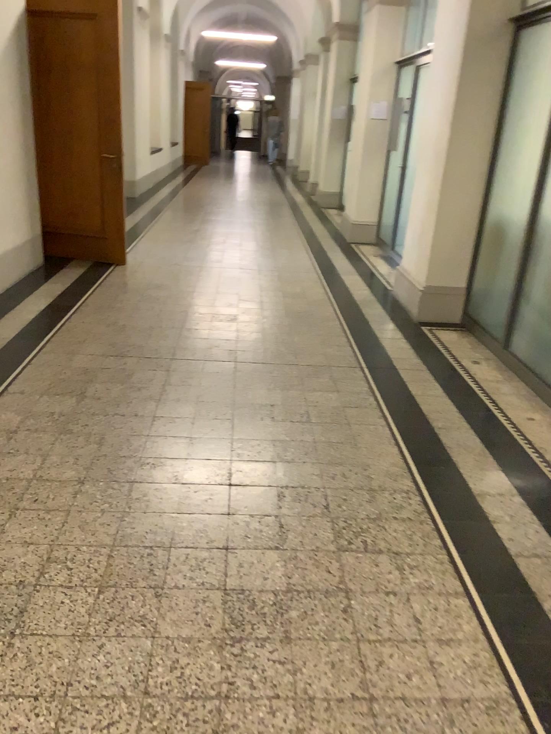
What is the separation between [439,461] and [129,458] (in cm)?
141

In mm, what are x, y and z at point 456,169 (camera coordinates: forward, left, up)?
(4555, -1341, 1462)

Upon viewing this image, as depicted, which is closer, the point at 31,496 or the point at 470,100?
the point at 31,496

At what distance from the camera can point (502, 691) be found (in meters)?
1.69

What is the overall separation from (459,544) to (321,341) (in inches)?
86.7

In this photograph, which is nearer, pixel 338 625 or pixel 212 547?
pixel 338 625

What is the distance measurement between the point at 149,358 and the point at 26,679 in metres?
2.33

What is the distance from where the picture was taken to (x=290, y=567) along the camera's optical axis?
211cm

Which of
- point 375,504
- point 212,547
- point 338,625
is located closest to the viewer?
point 338,625

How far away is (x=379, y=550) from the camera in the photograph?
2223mm

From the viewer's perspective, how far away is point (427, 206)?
4.77 meters

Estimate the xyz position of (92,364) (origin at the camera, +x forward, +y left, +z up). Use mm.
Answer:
(3637, 1102, 4)

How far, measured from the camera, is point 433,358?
4133mm

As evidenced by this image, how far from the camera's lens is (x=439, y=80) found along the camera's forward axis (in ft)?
15.1

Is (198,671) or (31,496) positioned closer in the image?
(198,671)

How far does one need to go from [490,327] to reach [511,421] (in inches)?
50.3

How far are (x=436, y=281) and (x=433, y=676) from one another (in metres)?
3.60

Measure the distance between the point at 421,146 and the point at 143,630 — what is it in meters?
4.33

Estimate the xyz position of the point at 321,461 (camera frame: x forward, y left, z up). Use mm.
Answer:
(2783, -204, -442)

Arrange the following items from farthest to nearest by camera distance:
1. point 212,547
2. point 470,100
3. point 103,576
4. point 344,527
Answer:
point 470,100 > point 344,527 > point 212,547 > point 103,576

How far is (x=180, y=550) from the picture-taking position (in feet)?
7.05

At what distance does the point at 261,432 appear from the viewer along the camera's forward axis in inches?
118

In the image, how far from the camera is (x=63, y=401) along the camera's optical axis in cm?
317
